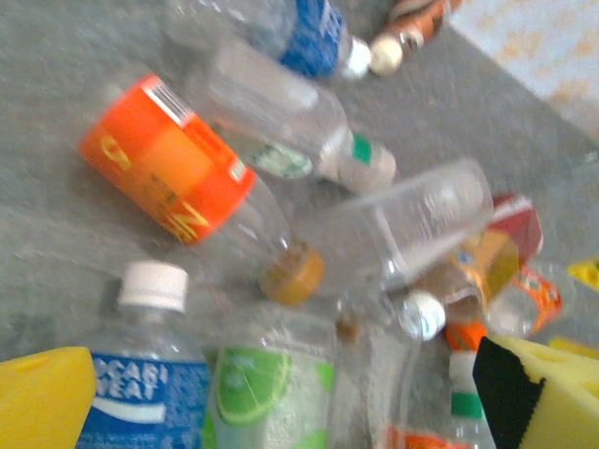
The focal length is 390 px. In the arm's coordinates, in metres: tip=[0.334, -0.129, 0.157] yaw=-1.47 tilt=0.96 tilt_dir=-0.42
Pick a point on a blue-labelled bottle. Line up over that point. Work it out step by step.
Blue-labelled bottle: at (145, 396)
Going straight down, the gripper lands at: (167, 354)
Gap right in the picture ≈ -0.009 m
Gap up in the picture ≈ -0.015 m
Picture right, in the arm's axes = (cos(yaw), sin(yaw)) = (cos(-1.47), sin(-1.47)) = (0.101, -0.995)
Picture up, in the arm's axes = (-sin(yaw), cos(yaw)) = (0.995, 0.101)
Move = gap right × picture right + gap up × picture up = -0.009 × (0.101, -0.995) + (-0.015) × (0.995, 0.101) = (-0.016, 0.007) m
New position = tip + move = (0.334, -0.129) + (-0.016, 0.007) = (0.318, -0.122) m
Distance to move = √((-0.016)² + 0.007²) = 0.017 m
Lined up before the move (within 0.02 m)? 0.017 < 0.02, so yes
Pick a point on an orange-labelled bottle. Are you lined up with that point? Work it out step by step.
Orange-labelled bottle: at (169, 163)
Going straight down, the gripper lands at: (167, 354)
Gap right in the picture ≈ -0.006 m
Gap up in the picture ≈ 0.087 m
Picture right, in the arm's axes = (cos(yaw), sin(yaw)) = (cos(-1.47), sin(-1.47)) = (0.101, -0.995)
Picture up, in the arm's axes = (-sin(yaw), cos(yaw)) = (0.995, 0.101)
Move = gap right × picture right + gap up × picture up = -0.006 × (0.101, -0.995) + 0.087 × (0.995, 0.101) = (0.086, 0.015) m
New position = tip + move = (0.334, -0.129) + (0.086, 0.015) = (0.420, -0.114) m
Distance to move = √(0.086² + 0.015²) = 0.087 m
Lined up (within 0.02 m)? 0.087 ≥ 0.02, so no
